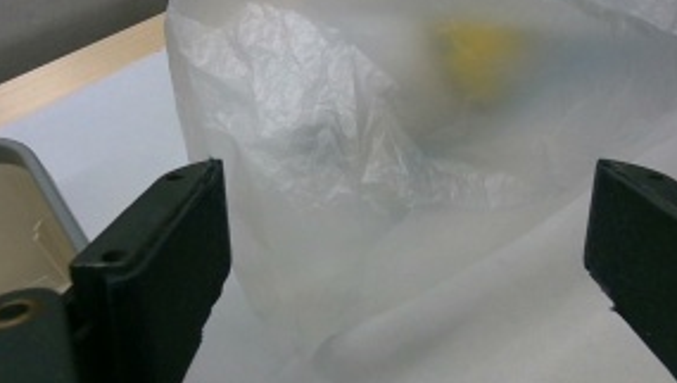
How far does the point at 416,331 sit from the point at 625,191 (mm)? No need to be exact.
approximately 168 millimetres
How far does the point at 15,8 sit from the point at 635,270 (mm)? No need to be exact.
approximately 2446 millimetres
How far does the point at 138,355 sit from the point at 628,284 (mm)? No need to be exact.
approximately 79 millimetres
